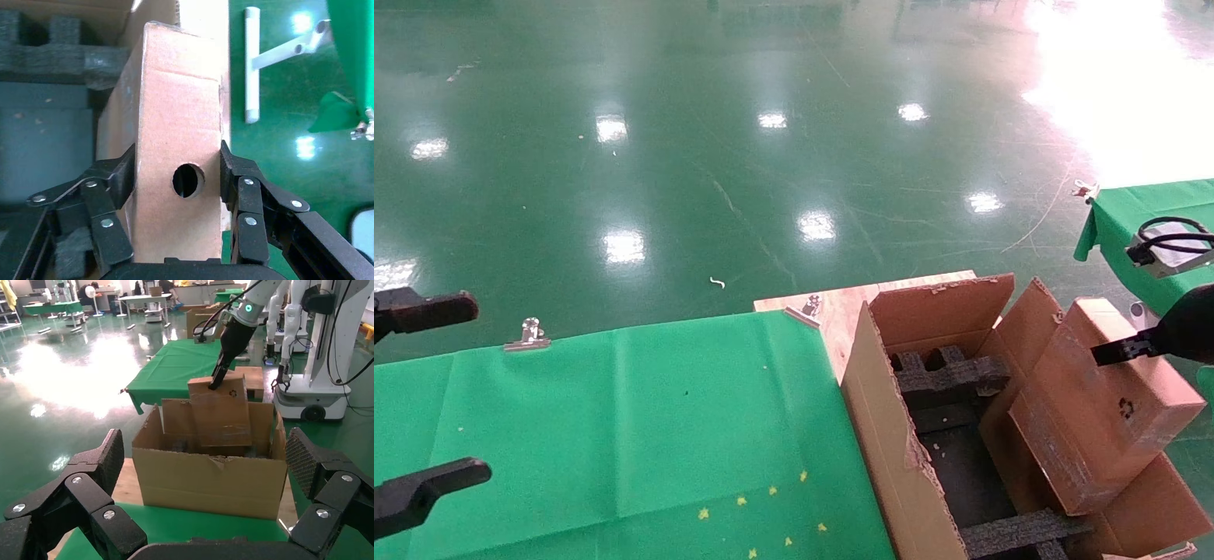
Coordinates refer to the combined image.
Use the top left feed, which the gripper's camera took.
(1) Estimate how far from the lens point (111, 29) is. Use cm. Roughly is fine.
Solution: 40 centimeters
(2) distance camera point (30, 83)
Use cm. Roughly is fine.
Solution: 40 centimeters
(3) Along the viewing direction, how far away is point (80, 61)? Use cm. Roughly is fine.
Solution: 34 centimeters
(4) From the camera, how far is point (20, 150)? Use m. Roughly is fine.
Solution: 0.42 meters
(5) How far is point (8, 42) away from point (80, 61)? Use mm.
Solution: 92 millimeters
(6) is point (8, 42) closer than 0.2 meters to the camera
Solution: Nope
